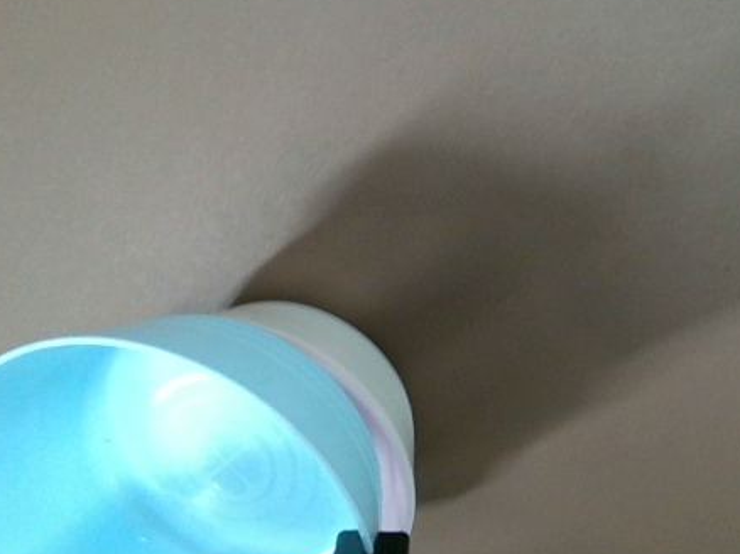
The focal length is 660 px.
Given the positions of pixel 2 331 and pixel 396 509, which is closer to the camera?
pixel 396 509

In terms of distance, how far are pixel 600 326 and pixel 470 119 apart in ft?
0.270

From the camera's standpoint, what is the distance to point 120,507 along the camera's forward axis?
0.206 m

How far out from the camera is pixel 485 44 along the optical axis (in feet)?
0.665

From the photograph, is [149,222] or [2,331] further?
[2,331]

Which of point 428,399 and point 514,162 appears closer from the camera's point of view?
point 514,162

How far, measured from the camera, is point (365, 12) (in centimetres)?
21.1

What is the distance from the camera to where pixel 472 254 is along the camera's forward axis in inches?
8.82

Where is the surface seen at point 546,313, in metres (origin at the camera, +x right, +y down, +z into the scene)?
(0.061, 0.013, 0.222)

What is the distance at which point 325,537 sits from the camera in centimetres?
20.5

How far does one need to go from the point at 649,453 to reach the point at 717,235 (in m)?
0.084

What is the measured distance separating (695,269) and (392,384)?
0.109 meters

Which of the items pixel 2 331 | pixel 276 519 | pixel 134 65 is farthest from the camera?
pixel 2 331

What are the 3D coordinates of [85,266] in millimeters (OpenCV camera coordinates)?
(-113, -4, 270)

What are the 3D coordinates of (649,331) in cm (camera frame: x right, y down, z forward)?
(9.5, 1.9, 21.5)

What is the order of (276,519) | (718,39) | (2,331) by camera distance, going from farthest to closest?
(2,331)
(276,519)
(718,39)

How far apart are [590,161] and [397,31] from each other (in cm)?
7.3

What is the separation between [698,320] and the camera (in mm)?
209

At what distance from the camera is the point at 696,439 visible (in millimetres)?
223

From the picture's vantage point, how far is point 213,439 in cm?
20.6

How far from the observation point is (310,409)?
151 millimetres

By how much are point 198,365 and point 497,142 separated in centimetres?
12.1

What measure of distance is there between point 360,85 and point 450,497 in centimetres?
16.2
